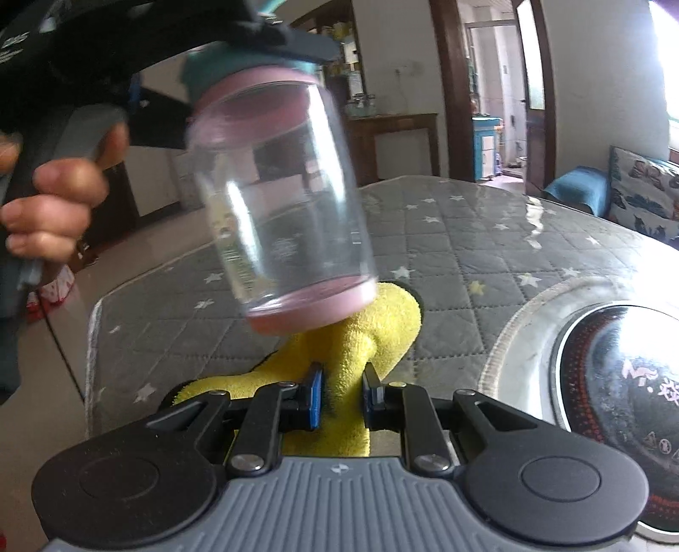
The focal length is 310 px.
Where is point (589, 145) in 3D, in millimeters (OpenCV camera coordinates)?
(1575, -944, 1341)

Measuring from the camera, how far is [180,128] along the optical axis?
17.8 centimetres

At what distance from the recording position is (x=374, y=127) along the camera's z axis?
6.110 ft

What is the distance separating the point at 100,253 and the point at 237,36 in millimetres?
4520

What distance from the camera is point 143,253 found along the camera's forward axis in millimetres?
2887

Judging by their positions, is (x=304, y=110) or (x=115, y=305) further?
(x=115, y=305)

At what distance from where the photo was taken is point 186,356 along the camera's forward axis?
0.914 ft

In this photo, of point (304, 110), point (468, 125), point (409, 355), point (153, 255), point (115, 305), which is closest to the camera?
point (304, 110)

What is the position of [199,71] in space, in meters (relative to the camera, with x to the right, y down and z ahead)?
(-0.067, -0.108, 0.113)

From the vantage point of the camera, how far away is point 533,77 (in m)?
1.890

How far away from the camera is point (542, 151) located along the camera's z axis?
203.6cm

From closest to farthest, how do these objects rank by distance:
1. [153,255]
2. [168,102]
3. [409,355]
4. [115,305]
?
[168,102] < [409,355] < [115,305] < [153,255]

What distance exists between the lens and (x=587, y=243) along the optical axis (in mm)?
355

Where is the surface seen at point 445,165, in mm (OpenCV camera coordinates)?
(893, -1090, 2384)

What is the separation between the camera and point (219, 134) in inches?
4.57

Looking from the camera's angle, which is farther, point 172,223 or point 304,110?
point 172,223

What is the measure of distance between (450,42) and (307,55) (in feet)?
8.568

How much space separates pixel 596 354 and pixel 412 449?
248mm

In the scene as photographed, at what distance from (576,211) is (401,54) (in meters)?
2.513

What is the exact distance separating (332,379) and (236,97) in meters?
0.125

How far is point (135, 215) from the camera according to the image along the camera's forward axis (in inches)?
144.30

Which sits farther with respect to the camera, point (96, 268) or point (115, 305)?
point (96, 268)

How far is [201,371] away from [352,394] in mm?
194
